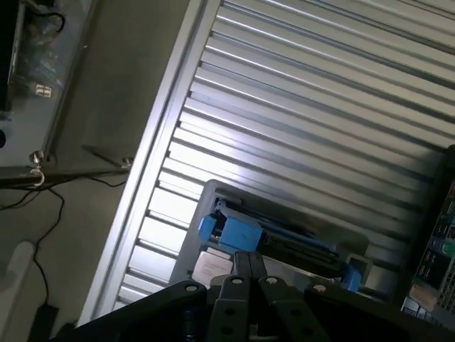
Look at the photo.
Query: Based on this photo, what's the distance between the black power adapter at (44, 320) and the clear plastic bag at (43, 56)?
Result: about 109.2 cm
